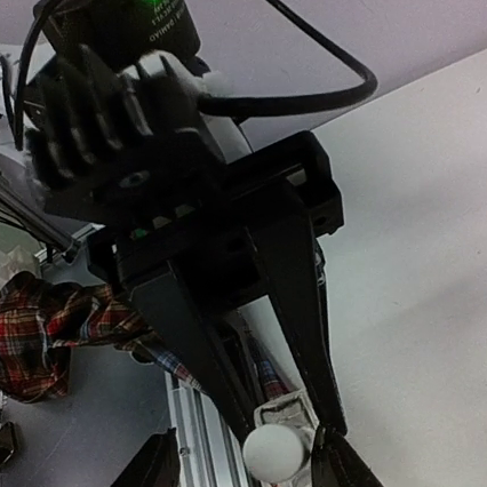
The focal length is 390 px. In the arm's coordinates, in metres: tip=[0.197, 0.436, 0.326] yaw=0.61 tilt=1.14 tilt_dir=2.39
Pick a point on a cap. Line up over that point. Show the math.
Cap: at (278, 453)
Going straight down, the gripper lands at: (255, 445)
Error right in the image ~ 0.005 m
Error up in the image ~ -0.003 m
Image right, in the arm's axes = (cos(yaw), sin(yaw)) = (cos(0.61), sin(0.61)) = (0.820, 0.573)
Image up, in the arm's axes = (-sin(yaw), cos(yaw)) = (-0.573, 0.820)
Move = error right * image right + error up * image up = 0.005 * (0.820, 0.573) + (-0.003) * (-0.573, 0.820) = (0.006, 0.000) m
New position = tip + move = (0.197, 0.436) + (0.006, 0.000) = (0.203, 0.436) m
Distance to move = sqrt(0.006**2 + 0.000**2) = 0.006 m
Lined up before moving (within 0.02 m)? 0.006 < 0.02, so yes
